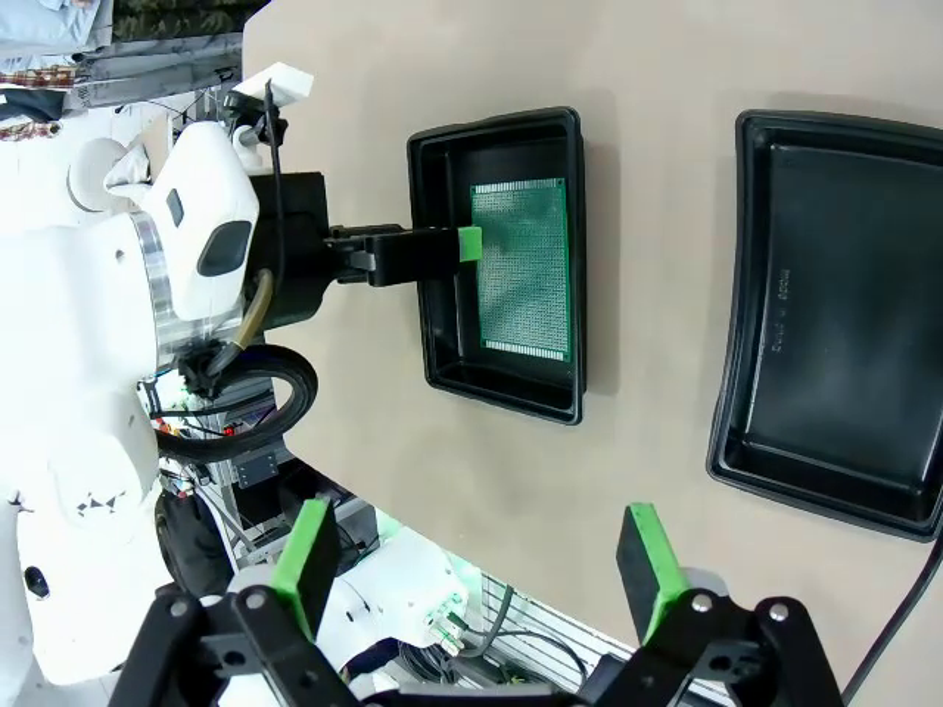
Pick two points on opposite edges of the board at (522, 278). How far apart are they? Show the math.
Real size ≈ 12.1 cm
Edges: (517, 181), (527, 356)
Size in the image = sqrt((527 - 517)^2 + (356 - 181)^2) = 175 px
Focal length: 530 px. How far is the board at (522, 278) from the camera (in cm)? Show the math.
Depth = focal length * real size / size in the image = 530 * 12.1 / 175 = 36.6 cm
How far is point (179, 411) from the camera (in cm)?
134.7
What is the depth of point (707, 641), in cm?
8.1
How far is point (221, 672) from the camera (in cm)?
8.9
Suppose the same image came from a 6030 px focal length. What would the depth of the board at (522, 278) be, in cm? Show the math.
Depth = focal length * real size / size in the image = 6030 * 12.1 / 175 = 416.9 cm
